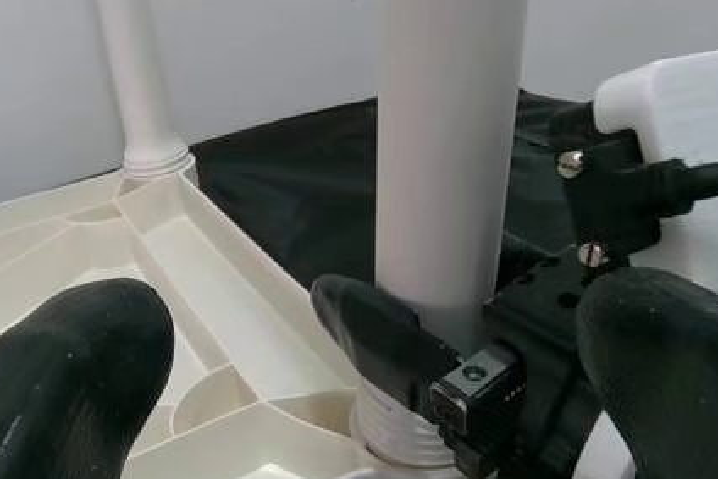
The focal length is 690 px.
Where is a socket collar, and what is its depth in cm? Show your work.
Location: (408, 432)
Edges: (354, 406), (446, 467)
Size in the image = √((446 - 354)² + (467 - 406)²) = 110 px
Actual size ≈ 3.7 cm
Depth = focal length · actual size / size in the image = 690 · 3.7 / 110 = 23.2 cm
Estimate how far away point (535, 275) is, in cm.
20.6
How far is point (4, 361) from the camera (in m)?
0.07
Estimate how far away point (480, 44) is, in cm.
16.6
